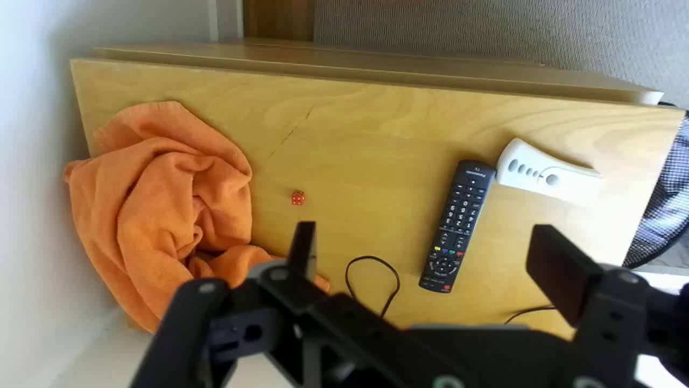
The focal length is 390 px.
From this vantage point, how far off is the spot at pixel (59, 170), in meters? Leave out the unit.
0.611
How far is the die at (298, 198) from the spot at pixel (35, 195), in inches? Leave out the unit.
15.0
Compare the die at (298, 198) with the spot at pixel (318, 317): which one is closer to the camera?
spot at pixel (318, 317)
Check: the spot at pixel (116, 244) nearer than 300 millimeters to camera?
no
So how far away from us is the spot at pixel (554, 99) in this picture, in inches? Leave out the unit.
19.3
